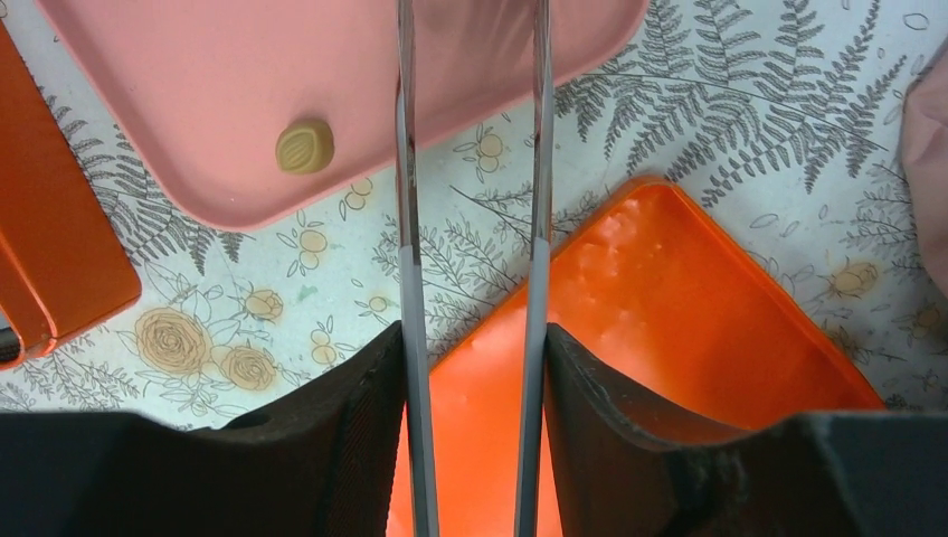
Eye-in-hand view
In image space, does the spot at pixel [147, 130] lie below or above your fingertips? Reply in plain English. The spot at pixel [147, 130] appears above the fingertips in the image.
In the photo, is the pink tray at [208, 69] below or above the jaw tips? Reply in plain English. In the photo, the pink tray at [208, 69] is above the jaw tips.
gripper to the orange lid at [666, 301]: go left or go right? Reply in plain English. The lateral correction needed for the orange lid at [666, 301] is to the right.
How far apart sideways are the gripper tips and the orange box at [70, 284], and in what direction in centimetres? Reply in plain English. Relative to the jaws, the side-to-side position of the orange box at [70, 284] is 17.1 cm left.
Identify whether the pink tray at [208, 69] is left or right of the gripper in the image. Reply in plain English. With respect to the fingers, the pink tray is located on the left.
